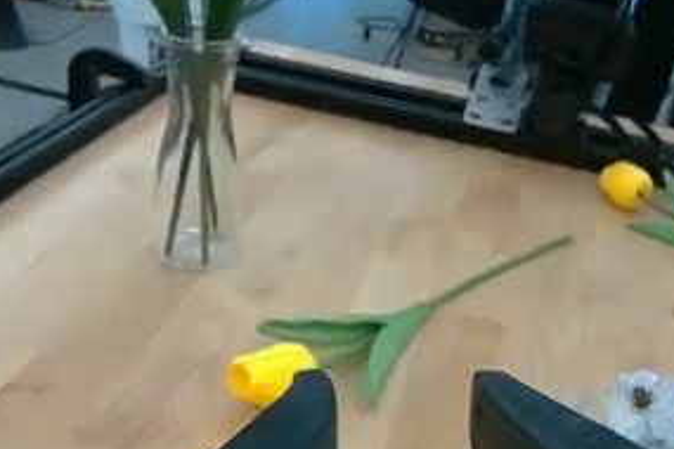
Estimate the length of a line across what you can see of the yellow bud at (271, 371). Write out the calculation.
Actual span ≈ 4.3 cm
Opposite edges: (231, 391), (310, 352)
Apparent span = √((310 - 231)² + (391 - 352)²) = 88 px
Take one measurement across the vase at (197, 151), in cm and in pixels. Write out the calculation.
Actual span ≈ 14.5 cm
Opposite edges: (197, 38), (197, 270)
Apparent span = 270 - 38 = 232 px
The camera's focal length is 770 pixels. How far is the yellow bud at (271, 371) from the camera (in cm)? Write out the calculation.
Distance = focal length · actual span / apparent span = 770 · 4.3 / 88 = 37.6 cm
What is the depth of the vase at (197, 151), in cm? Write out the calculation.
Distance = focal length · actual span / apparent span = 770 · 14.5 / 232 = 48.1 cm
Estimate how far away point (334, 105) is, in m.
0.770
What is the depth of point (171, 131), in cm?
46.9
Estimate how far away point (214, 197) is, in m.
0.489
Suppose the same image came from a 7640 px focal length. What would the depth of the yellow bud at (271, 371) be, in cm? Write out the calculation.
Distance = focal length · actual span / apparent span = 7640 · 4.3 / 88 = 373.3 cm
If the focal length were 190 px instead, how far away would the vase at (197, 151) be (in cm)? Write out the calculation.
Distance = focal length · actual span / apparent span = 190 · 14.5 / 232 = 11.9 cm
